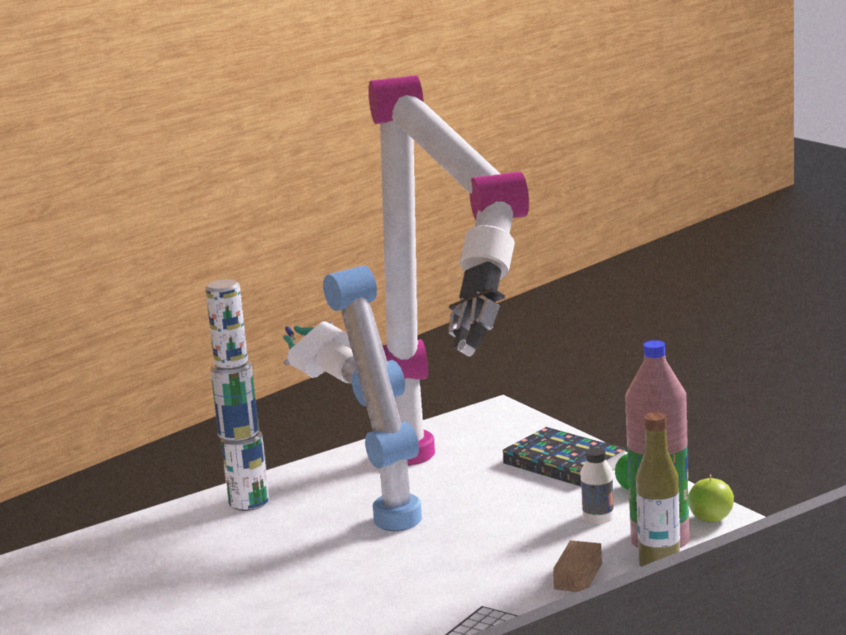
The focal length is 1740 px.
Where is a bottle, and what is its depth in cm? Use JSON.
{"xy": [596, 488], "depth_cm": 265.0}
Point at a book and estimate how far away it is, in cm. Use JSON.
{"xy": [557, 454], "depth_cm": 286.6}
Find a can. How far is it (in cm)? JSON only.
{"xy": [235, 403], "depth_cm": 273.8}
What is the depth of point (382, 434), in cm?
265.9
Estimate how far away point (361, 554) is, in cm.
262.9
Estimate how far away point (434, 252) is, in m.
6.196
